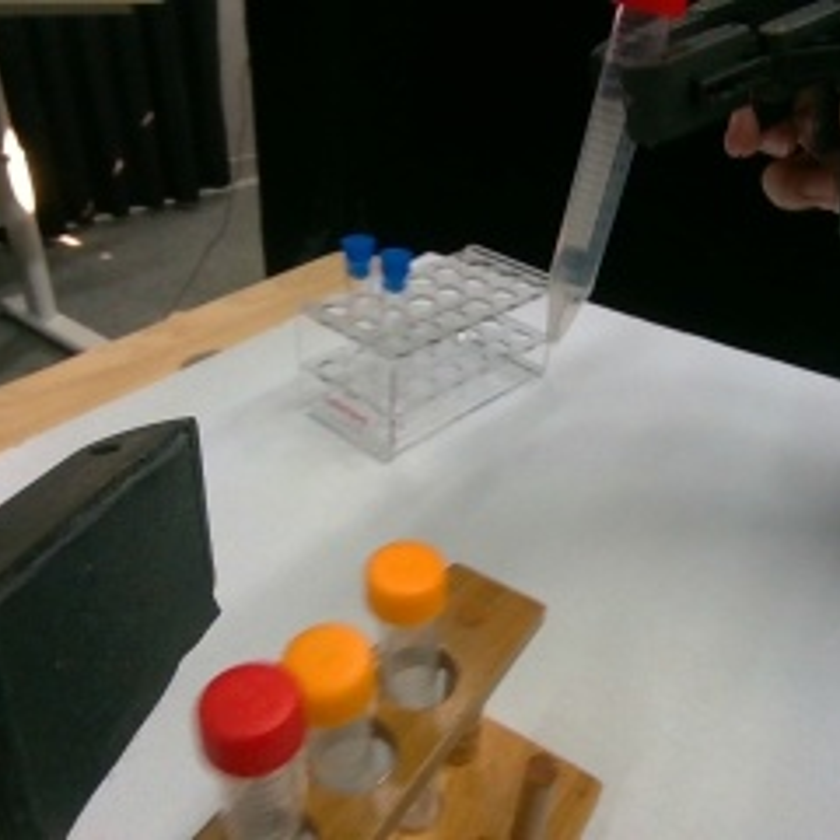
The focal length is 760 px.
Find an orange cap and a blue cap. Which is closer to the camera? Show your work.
Orange cap: pixel (407, 568), depth: about 19.4 cm
Blue cap: pixel (393, 257), depth: about 39.7 cm
Compare the depths: 19.4 < 39.7
Answer: orange cap
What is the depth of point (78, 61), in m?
2.048
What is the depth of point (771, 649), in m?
0.350
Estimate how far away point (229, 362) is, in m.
0.517
